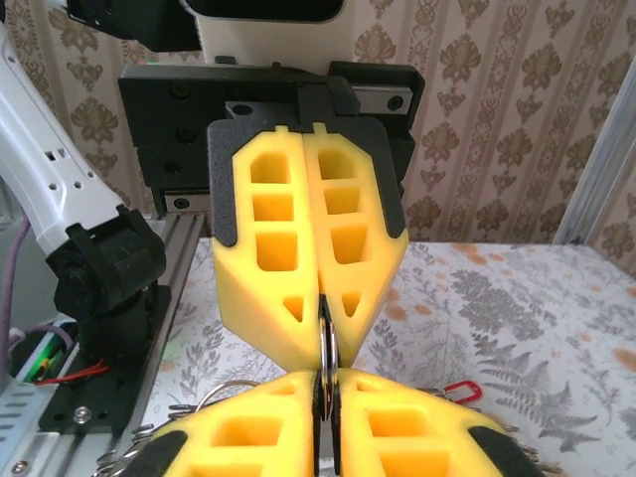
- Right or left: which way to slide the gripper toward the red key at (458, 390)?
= right
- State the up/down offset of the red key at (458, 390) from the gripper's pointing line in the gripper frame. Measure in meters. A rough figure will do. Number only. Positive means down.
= 0.24
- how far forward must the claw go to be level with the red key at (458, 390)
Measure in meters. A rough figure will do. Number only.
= 0.23
